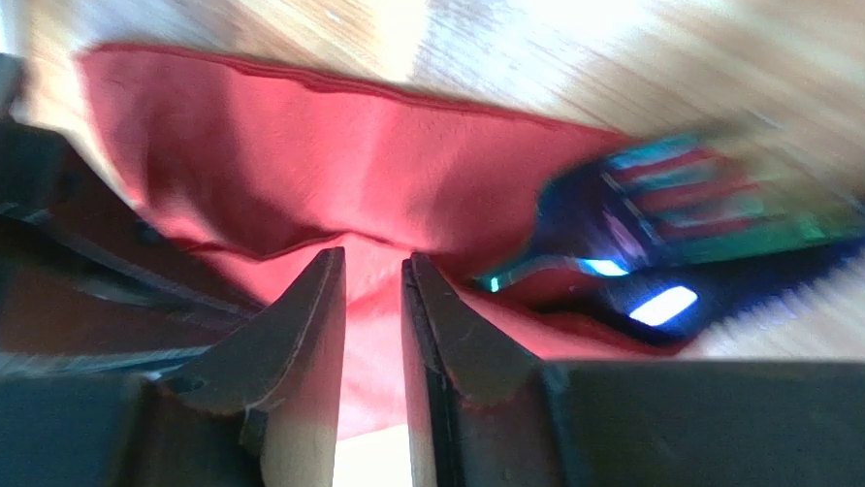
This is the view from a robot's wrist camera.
Would pulling the green-blue fork seen at <581, 215> to the right bring it closer to the centre of the photo?

No.

Say the green-blue fork seen at <581, 215> is blown leftward. Does it drift toward the edge or the middle of the image?

The middle.

